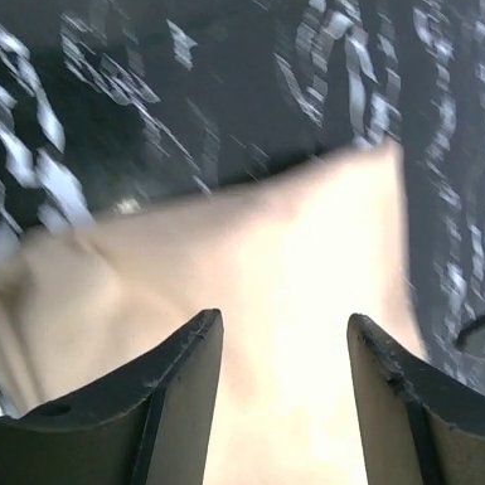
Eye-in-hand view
What is the depth gap between the gripper fingertips and the tan fabric @ (295, 251), along the approach direction only? Say it as you would aloud.
Answer:
three inches
